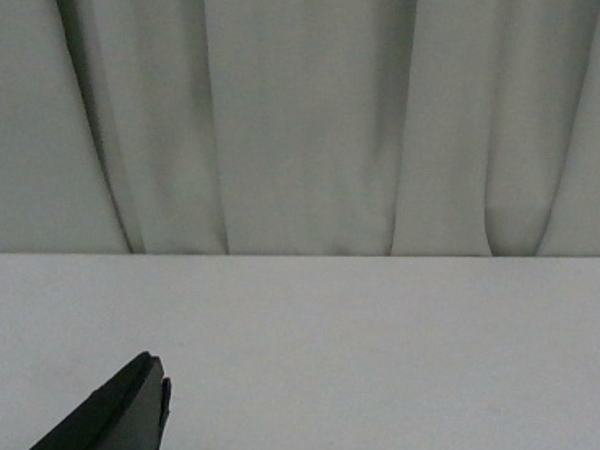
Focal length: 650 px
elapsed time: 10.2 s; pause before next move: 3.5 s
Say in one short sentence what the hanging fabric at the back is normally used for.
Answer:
It is normally used to cover a window or screen off part of a room.
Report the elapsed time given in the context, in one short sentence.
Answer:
The elapsed time is 10.2 s.
The spot at (44, 212) or the pale pleated curtain at (314, 28), which one's closer?
Answer:
Measured from the camera, the closer of the pale pleated curtain at (314, 28) and the spot at (44, 212) is the pale pleated curtain at (314, 28).
Camera-wise, the spot at (195, 426) or the spot at (545, 179), which is closer?
Answer:
Checking the spot at (195, 426) against the spot at (545, 179), the one with less depth is the spot at (195, 426).
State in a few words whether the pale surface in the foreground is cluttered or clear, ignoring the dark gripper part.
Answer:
Clear, with nothing on it
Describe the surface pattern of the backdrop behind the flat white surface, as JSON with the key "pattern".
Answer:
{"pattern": "vertical folds"}
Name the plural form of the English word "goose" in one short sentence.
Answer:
The plural of "goose" is "geese".
How long would a straight line from the pale pleated curtain at (314, 28) to the spot at (560, 184) be?
Answer:
In the real scene, the pale pleated curtain at (314, 28) and the spot at (560, 184) are separated by 0.237m, point to point.
